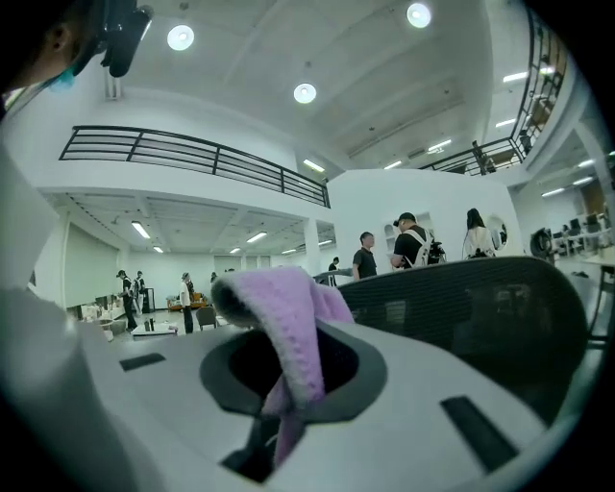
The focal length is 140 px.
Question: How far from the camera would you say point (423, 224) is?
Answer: 208 cm.

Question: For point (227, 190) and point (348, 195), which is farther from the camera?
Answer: I'd go with point (348, 195).

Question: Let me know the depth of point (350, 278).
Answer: Estimated at 226 cm.

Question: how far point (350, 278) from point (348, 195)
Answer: About 214 cm apart.

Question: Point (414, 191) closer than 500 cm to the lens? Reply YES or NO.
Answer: YES

